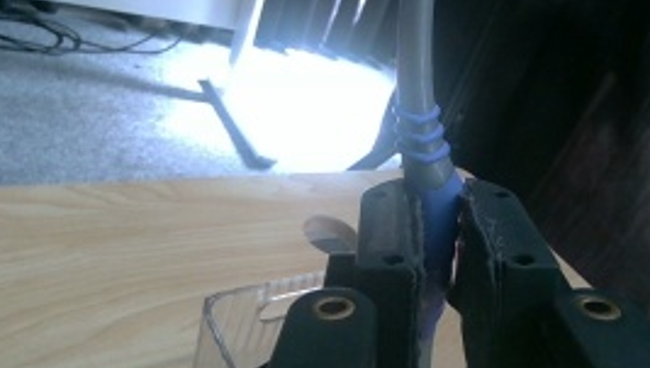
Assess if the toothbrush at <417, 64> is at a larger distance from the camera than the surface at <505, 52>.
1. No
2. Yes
1
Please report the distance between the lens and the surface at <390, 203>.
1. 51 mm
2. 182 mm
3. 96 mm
3
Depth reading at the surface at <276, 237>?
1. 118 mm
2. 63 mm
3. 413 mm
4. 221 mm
3
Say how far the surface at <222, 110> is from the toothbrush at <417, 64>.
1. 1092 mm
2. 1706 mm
2
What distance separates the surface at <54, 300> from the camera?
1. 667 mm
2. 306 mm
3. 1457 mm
2
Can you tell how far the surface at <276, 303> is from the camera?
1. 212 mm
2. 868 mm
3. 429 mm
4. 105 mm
1
